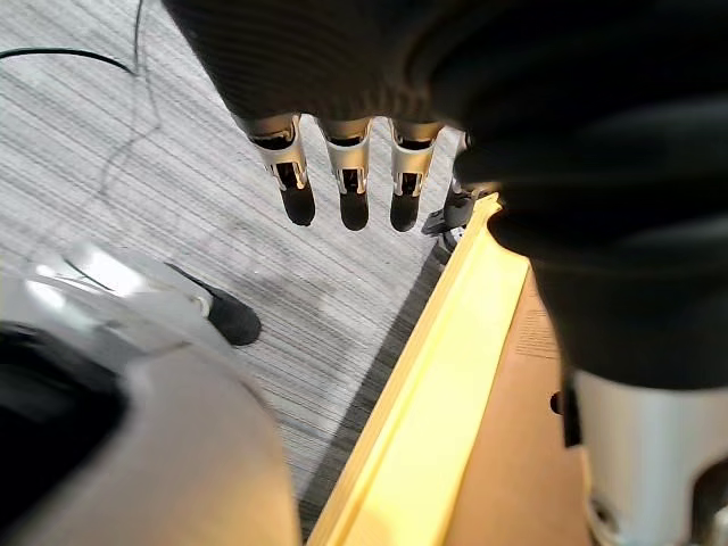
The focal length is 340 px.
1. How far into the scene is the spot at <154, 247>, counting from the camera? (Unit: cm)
49cm
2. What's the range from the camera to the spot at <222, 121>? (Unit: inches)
21in
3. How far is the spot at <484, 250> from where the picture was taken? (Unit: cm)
52cm
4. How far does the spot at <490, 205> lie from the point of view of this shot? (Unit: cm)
54cm
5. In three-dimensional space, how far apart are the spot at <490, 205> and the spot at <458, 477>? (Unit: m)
0.40m
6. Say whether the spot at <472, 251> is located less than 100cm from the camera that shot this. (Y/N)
Y
